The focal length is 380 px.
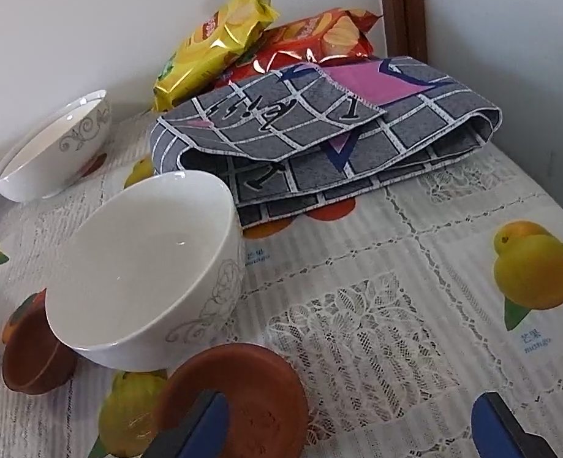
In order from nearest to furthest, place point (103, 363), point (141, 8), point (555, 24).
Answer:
1. point (103, 363)
2. point (555, 24)
3. point (141, 8)

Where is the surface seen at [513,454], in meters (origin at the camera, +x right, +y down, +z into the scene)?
(0.052, 0.051, 0.063)

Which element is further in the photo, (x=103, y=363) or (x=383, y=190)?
(x=383, y=190)

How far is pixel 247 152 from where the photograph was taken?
262 millimetres

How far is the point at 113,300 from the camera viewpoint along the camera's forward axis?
21.6 cm

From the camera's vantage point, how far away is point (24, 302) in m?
0.288

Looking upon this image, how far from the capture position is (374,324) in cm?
18.4

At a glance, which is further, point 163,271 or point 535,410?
point 163,271

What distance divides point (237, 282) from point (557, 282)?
17.5cm

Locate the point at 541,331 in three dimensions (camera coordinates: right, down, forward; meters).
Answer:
(0.130, 0.048, 0.152)

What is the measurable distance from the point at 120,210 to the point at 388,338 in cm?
18.2

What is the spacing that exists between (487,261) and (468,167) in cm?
8.9

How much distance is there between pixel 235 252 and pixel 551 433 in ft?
0.555

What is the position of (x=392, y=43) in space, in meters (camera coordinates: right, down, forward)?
(0.164, -0.313, 0.552)

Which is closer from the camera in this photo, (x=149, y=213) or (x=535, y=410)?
(x=535, y=410)

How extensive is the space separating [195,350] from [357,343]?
81 millimetres

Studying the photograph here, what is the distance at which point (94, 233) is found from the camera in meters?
0.225

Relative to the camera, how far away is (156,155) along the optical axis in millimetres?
279

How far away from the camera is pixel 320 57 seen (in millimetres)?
374

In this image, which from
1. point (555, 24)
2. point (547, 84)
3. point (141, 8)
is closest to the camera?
point (555, 24)

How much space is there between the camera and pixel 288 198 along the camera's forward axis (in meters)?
0.262

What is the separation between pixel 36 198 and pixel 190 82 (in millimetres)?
235

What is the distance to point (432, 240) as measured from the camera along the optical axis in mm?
215
